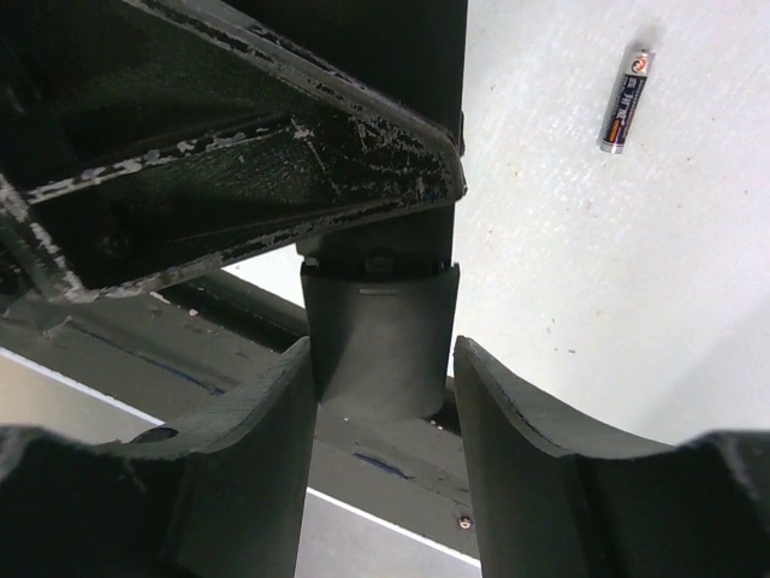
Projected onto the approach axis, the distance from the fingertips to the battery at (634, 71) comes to 113mm.
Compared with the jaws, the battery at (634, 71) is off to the right.
